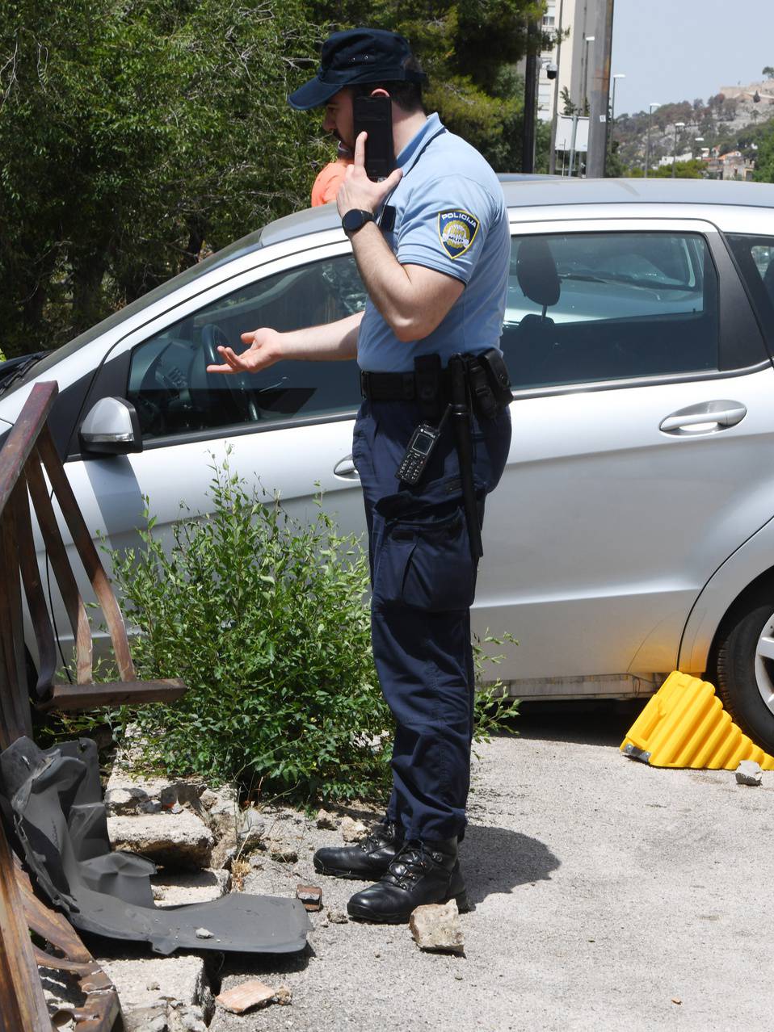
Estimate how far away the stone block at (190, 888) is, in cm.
370.3
